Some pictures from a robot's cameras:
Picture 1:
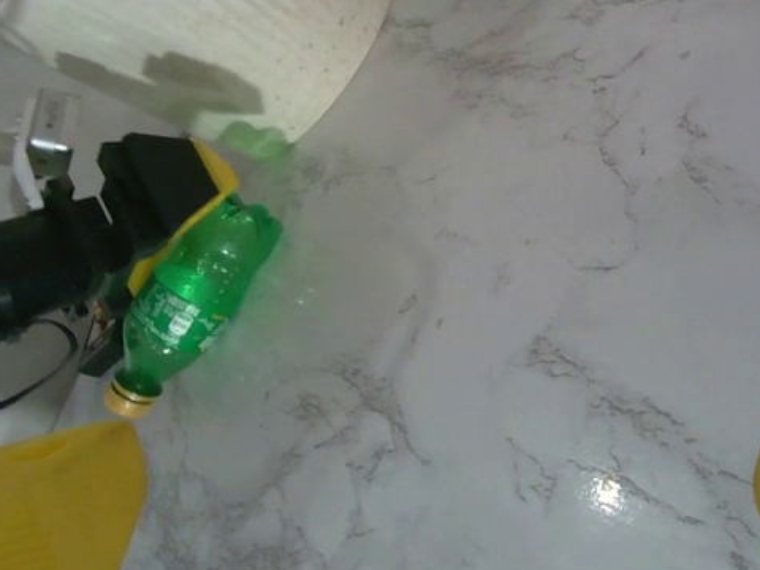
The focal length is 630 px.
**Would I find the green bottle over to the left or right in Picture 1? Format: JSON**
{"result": "left"}

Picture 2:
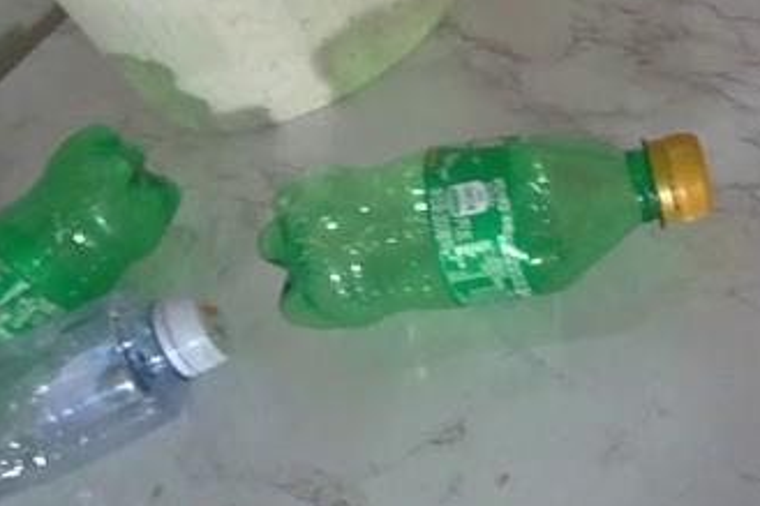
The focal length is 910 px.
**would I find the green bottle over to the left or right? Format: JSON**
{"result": "right"}

